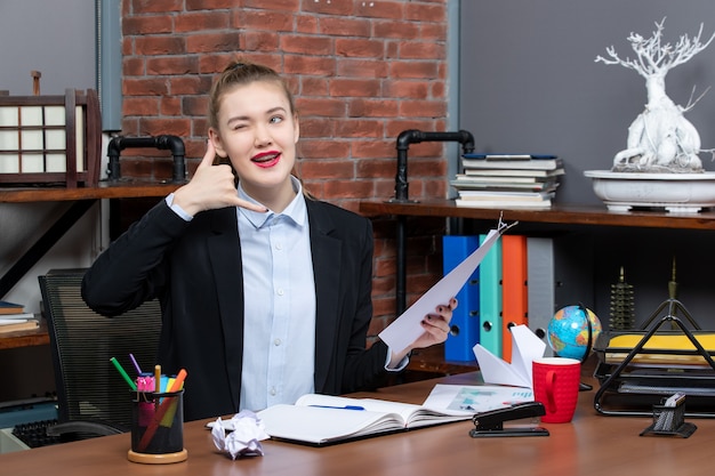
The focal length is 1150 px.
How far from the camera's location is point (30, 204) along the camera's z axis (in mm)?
3545

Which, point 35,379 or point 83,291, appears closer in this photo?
point 83,291

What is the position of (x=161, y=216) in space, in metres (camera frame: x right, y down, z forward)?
(-0.39, -0.04, 2.27)

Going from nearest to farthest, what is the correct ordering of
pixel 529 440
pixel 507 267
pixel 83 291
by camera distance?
pixel 529 440 < pixel 83 291 < pixel 507 267

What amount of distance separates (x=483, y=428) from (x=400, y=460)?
23 cm

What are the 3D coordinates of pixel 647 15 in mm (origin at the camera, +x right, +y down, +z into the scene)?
(872, -671, 3463)

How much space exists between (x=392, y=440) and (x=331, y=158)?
179 centimetres

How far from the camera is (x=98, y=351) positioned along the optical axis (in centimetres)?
281

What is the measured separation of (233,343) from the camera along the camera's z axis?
7.93 feet

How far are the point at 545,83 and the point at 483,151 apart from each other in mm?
323

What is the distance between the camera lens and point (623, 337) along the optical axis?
232 centimetres

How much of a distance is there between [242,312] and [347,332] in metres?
0.26

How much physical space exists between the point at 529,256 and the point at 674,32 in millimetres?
787

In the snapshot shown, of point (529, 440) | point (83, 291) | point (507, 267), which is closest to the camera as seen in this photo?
point (529, 440)

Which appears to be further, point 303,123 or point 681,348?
point 303,123

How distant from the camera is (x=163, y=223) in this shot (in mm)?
2273

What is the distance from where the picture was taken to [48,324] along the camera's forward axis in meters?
2.78

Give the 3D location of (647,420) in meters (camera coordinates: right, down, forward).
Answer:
(0.52, 0.33, 2.07)

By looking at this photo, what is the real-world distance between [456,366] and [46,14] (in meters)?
1.66

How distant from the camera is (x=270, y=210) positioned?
2484mm

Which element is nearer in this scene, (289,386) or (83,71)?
(289,386)

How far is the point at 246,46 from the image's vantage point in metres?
3.38

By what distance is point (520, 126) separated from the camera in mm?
3795
